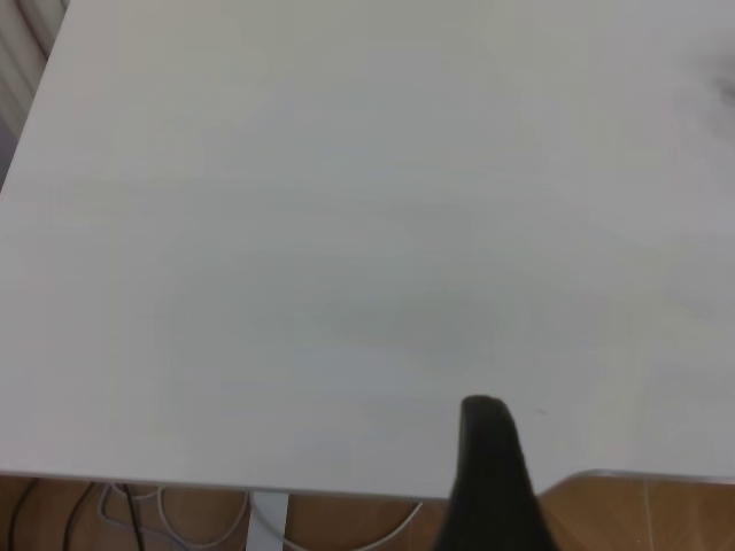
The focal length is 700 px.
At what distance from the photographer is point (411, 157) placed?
1.870 feet

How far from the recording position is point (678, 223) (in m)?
0.540

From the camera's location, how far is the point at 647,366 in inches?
19.23

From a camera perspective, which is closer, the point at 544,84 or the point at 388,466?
the point at 388,466

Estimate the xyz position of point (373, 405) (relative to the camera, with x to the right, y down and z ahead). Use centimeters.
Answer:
(-0.1, 8.3, 47.7)

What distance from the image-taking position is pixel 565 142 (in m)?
0.575

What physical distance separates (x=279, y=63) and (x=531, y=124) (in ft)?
0.730

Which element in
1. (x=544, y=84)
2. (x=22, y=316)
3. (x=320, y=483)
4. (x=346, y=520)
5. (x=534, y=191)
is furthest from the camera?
(x=346, y=520)

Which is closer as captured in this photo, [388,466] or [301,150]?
[388,466]

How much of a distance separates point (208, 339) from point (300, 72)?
254 millimetres

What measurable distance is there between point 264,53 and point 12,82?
25.3cm

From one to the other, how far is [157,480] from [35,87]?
1.496ft

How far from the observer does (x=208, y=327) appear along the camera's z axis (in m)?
0.504

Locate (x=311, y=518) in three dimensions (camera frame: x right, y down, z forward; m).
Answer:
(-0.100, 0.368, 1.108)

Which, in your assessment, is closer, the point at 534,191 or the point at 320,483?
the point at 320,483

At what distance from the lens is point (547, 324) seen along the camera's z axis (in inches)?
19.83

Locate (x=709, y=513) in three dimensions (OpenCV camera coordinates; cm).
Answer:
(53.0, 36.6, 112.8)

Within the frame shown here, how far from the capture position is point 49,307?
512 mm

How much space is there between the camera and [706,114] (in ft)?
1.924

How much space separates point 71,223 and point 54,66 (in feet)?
0.547

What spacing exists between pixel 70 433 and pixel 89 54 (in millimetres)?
340

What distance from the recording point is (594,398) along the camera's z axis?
0.479 metres

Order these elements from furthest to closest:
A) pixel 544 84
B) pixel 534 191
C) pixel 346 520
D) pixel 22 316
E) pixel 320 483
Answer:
1. pixel 346 520
2. pixel 544 84
3. pixel 534 191
4. pixel 22 316
5. pixel 320 483
